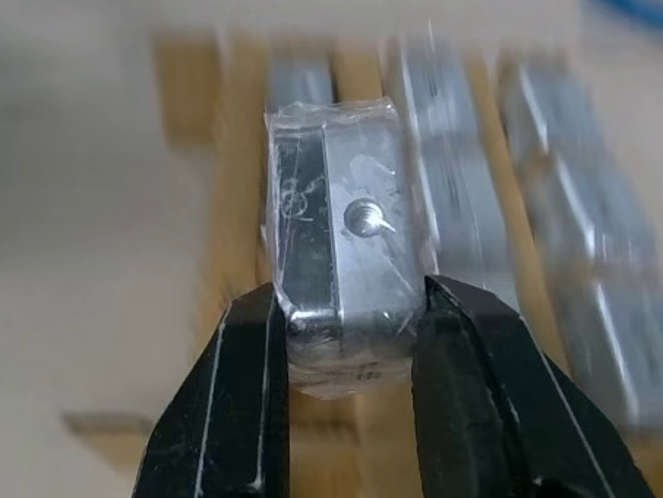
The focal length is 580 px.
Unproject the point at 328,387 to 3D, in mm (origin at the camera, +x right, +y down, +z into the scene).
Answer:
(-1, 26, 110)

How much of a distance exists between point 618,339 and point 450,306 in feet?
0.32

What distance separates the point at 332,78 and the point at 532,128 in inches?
2.83

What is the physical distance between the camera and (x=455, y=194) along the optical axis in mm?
179

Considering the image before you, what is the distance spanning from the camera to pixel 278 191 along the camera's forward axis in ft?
0.32

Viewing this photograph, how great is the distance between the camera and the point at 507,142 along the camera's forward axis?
0.21 m

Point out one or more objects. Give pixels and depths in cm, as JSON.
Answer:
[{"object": "cardboard divider tray", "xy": [217, 113], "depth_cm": 22.4}]

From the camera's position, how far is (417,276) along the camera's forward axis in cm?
9.0

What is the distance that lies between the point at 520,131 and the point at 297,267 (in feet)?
0.47

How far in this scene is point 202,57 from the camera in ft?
0.70

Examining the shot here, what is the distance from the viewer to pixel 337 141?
100 millimetres

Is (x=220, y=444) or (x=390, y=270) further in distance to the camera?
(x=390, y=270)

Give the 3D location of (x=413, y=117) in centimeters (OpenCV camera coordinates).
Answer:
(2.7, -4.4, 19.7)

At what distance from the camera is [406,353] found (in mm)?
92

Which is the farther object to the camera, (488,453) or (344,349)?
(344,349)

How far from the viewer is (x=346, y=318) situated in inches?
3.42

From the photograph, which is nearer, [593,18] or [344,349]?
[344,349]
